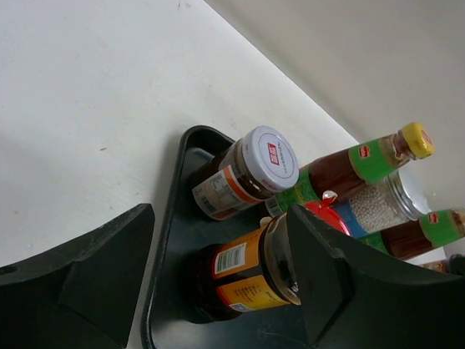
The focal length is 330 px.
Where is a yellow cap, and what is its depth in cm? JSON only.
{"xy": [416, 136], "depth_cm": 27.8}
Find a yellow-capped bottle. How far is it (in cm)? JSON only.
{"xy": [338, 174], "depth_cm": 31.9}
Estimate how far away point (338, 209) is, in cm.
36.0
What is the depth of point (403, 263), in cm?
8.0
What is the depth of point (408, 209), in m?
0.317
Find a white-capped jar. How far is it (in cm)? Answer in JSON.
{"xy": [258, 168], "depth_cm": 26.8}
